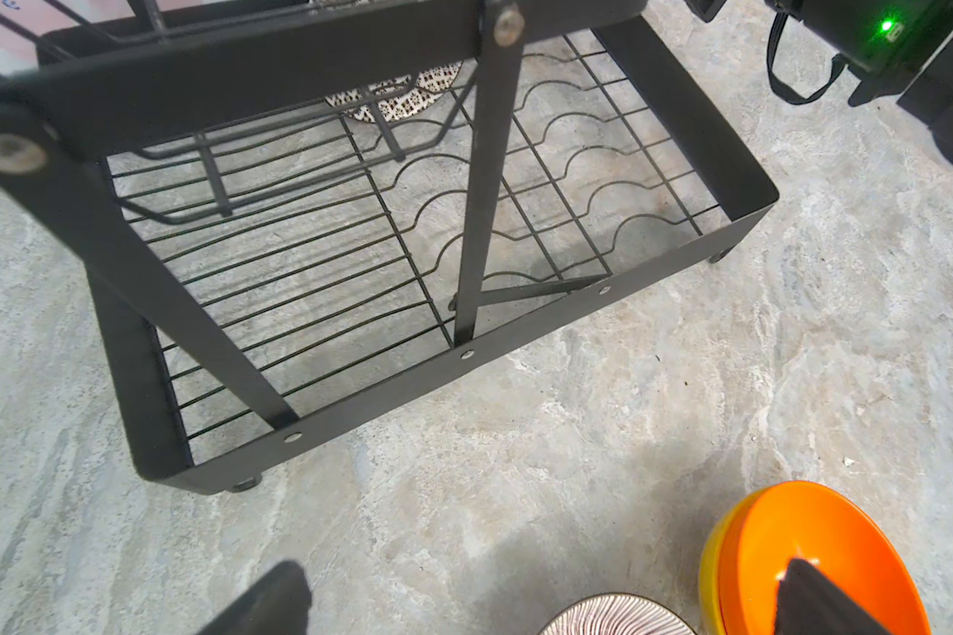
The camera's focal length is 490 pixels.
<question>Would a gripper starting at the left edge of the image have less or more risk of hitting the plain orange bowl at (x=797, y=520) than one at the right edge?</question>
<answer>less</answer>
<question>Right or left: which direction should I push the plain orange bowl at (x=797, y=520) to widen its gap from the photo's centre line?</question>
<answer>right</answer>
